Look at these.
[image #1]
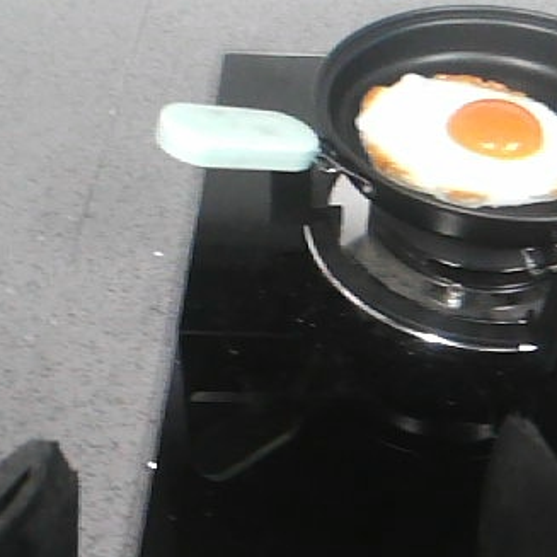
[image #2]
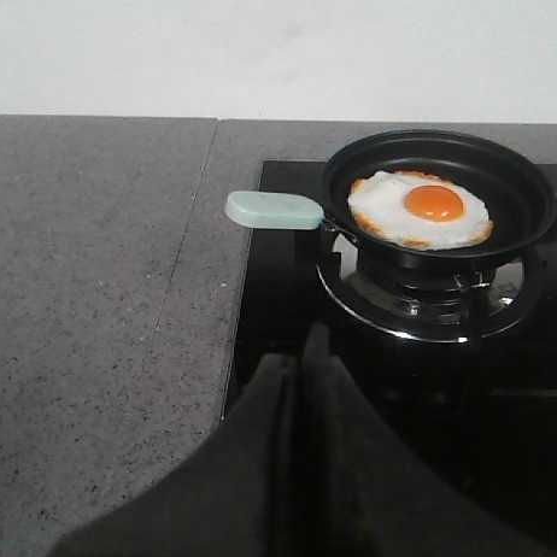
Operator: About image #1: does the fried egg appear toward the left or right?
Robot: Right.
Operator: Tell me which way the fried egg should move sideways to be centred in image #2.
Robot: Left.
